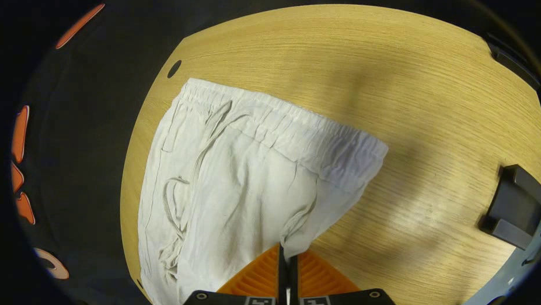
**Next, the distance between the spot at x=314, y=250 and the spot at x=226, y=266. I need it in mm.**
90

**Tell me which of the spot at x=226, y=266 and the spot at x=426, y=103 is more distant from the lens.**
spot at x=226, y=266

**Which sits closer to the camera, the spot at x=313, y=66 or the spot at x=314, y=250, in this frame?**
spot at x=314, y=250

